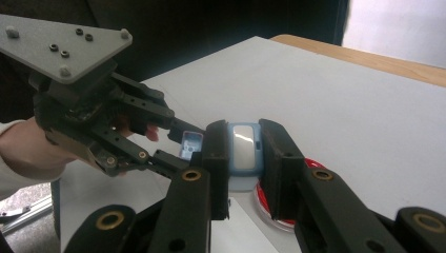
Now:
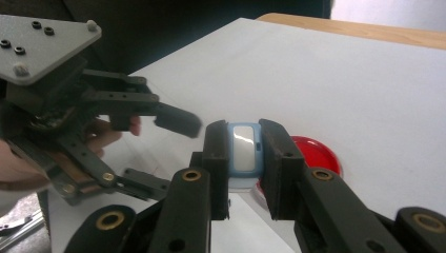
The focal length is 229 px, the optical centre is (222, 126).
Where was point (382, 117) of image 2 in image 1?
[384, 147]
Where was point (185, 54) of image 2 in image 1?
[200, 66]
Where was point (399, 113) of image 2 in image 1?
[400, 145]
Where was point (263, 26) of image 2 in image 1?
[277, 47]
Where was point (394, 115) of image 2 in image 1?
[396, 147]
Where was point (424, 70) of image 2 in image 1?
[428, 106]
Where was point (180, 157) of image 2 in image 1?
hidden
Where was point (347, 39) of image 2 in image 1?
[357, 68]
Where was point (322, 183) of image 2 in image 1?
on the gripper
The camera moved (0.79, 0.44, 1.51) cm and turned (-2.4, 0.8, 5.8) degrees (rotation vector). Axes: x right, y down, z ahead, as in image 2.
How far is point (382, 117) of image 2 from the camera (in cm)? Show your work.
In image 1: (384, 147)
Lens distortion: small
Corrected for the turn = (384, 147) rotated by (2.4, -0.8, -5.8) degrees = (380, 121)
Disparity in y = 121 - 117 = 4 px, too small to triangulate
Depth by eye: about 24.2 cm
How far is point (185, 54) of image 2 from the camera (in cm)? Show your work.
In image 1: (200, 66)
Lens distortion: small
Corrected for the turn = (200, 66) rotated by (2.4, -0.8, -5.8) degrees = (190, 58)
Disparity in x = 190 - 185 = 5 px, too small to triangulate
Depth by eye: about 48.2 cm
